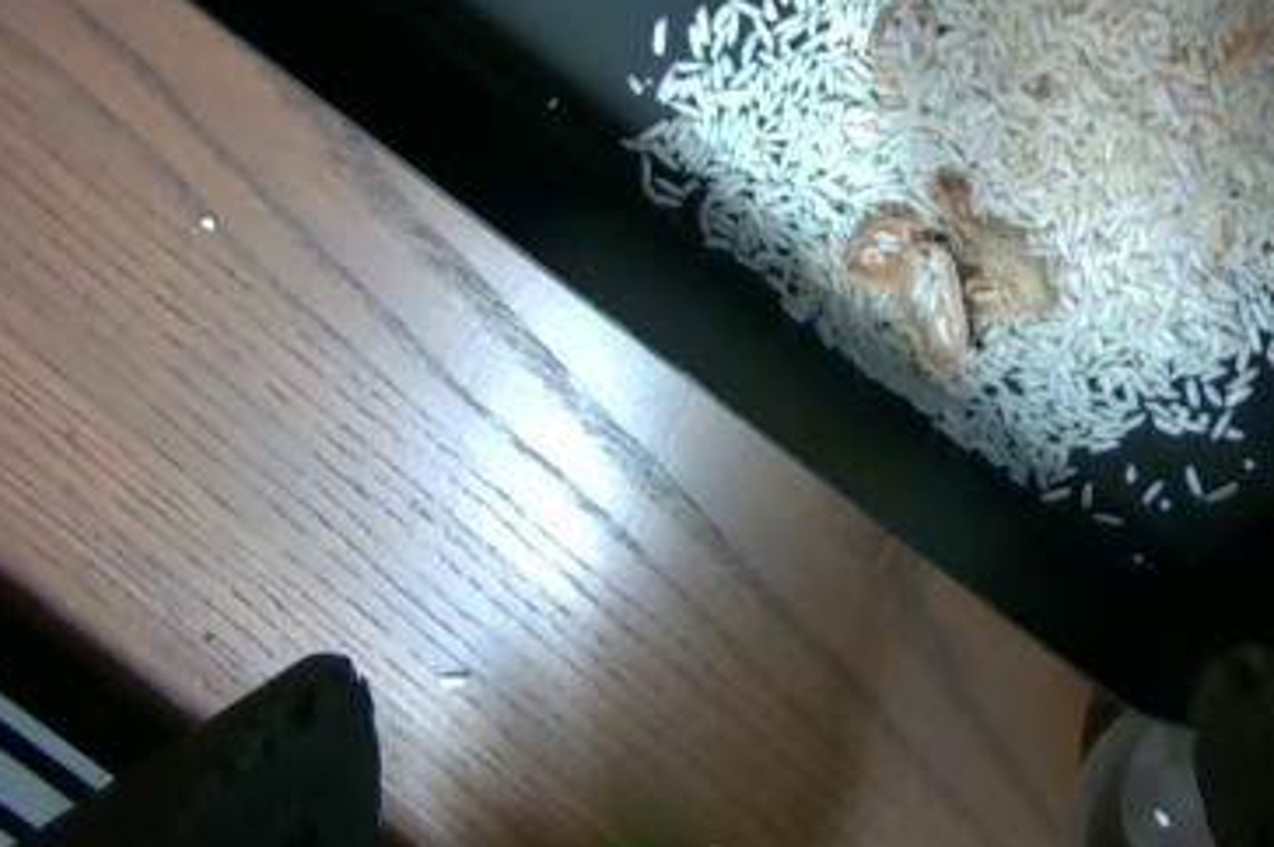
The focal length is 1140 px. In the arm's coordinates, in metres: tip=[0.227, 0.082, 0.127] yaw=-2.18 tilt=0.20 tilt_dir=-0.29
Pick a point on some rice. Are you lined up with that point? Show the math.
Rice: at (1118, 134)
Where the gripper would land: (815, 299)
Error right in the image ~ 0.056 m
Error up in the image ~ 0.034 m
Image right, in the arm's axes = (cos(yaw), sin(yaw)) = (cos(-2.18), sin(-2.18)) = (-0.572, -0.820)
Image up, in the arm's axes = (-sin(yaw), cos(yaw)) = (0.820, -0.572)
Move = error right * image right + error up * image up = 0.056 * (-0.572, -0.820) + 0.034 * (0.820, -0.572) = (-0.004, -0.065) m
Target = tip + move = (0.227, 0.082) + (-0.004, -0.065) = (0.223, 0.017) m
Distance to move = sqrt((-0.004)**2 + (-0.065)**2) = 0.065 m
Lined up (within 0.02 m)? 0.065 >= 0.02, so no
